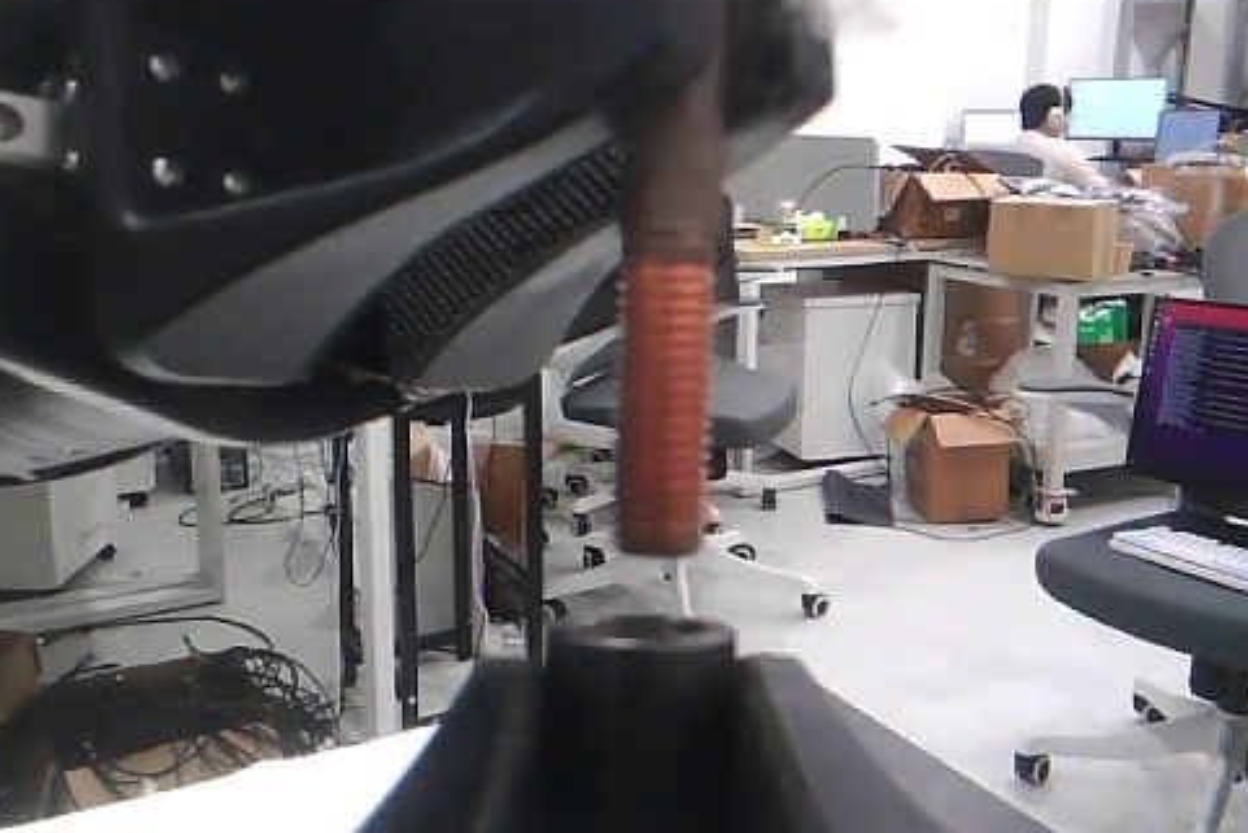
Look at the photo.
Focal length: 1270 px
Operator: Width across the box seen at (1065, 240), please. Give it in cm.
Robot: 20 centimetres.
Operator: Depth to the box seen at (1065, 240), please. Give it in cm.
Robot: 336 centimetres.
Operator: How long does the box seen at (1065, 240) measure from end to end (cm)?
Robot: 33 centimetres.
